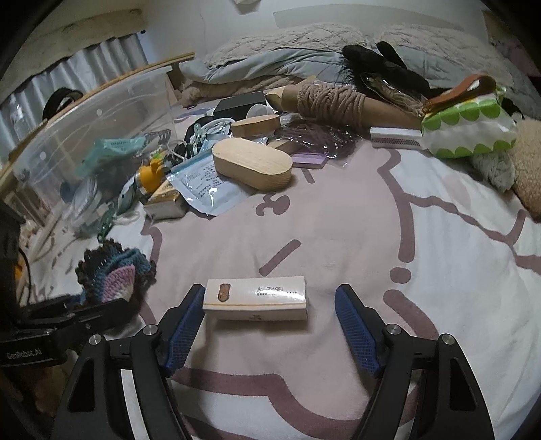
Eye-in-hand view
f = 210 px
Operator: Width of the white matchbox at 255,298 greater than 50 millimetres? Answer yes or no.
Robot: No
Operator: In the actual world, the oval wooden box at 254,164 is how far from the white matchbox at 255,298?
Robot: About 134 millimetres
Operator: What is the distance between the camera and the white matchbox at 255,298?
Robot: About 101 millimetres
